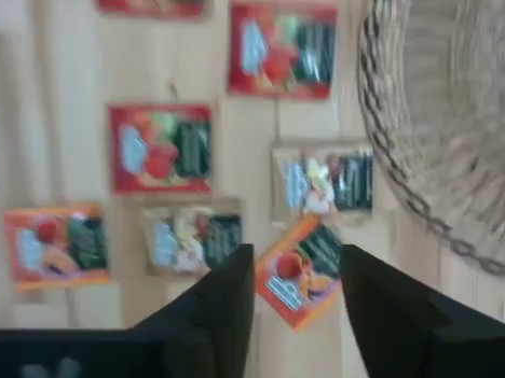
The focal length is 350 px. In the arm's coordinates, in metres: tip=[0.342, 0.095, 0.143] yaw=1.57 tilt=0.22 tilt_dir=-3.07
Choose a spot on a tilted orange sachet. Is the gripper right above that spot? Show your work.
Tilted orange sachet: at (295, 274)
Going straight down, the gripper lands at: (281, 191)
Error right in the image ≈ 0.011 m
Error up in the image ≈ -0.065 m
Image right, in the arm's axes = (cos(yaw), sin(yaw)) = (cos(1.57), sin(1.57)) = (0.001, 1.000)
Image up, in the arm's axes = (-sin(yaw), cos(yaw)) = (-1.000, 0.001)
Move = error right × image right + error up × image up = 0.011 × (0.001, 1.000) + (-0.065) × (-1.000, 0.001) = (0.065, 0.011) m
Goal = tip + move = (0.342, 0.095) + (0.065, 0.011) = (0.407, 0.106) m
Length of the move = √(0.065² + 0.011²) = 0.066 m
Lined up (within 0.02 m)? 0.066 ≥ 0.02, so no
